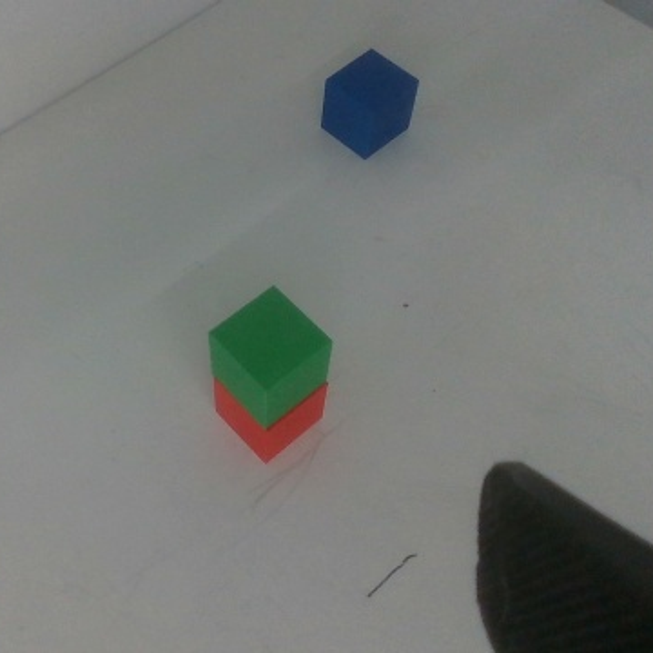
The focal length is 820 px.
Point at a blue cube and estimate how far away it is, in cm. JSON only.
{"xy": [372, 89], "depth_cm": 63.2}
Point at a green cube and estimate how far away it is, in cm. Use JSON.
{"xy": [271, 347], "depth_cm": 43.8}
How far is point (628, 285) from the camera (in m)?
0.578
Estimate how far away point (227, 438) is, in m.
0.542
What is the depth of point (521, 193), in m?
0.632
